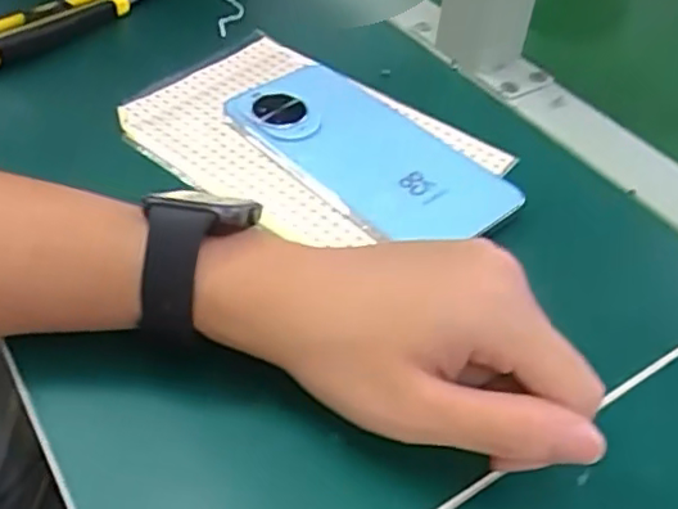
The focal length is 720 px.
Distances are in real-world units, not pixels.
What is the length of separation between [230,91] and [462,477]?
26.3 cm

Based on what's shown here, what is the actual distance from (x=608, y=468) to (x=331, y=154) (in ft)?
0.666

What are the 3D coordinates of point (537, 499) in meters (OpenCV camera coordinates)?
(0.071, 0.087, 0.256)

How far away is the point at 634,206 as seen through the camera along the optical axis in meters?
0.373

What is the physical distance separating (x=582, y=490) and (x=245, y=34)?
1.147 ft

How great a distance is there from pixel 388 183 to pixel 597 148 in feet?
0.499

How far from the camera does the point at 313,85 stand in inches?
16.28

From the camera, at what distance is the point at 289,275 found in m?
0.259

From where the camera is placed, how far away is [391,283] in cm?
25.2

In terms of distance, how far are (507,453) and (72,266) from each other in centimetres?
16.8

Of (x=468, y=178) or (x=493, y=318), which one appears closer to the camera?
(x=493, y=318)

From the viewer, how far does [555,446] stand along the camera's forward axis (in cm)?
22.8

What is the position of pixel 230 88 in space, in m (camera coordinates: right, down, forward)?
(-0.064, -0.099, 0.425)

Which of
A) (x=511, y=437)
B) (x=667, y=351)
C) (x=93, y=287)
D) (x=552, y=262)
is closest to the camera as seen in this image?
(x=511, y=437)

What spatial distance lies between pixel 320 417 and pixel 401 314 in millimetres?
56

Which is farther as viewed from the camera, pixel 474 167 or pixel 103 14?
pixel 103 14

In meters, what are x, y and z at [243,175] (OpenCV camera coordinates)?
(-0.049, -0.041, 0.371)

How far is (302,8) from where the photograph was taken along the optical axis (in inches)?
23.06

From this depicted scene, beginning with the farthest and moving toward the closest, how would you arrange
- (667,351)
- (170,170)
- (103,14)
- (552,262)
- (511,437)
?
(103,14) → (170,170) → (552,262) → (667,351) → (511,437)

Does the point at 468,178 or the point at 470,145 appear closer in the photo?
the point at 468,178

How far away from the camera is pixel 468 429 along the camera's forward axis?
233 millimetres

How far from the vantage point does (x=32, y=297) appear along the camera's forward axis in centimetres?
27.3

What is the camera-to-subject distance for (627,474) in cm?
26.3
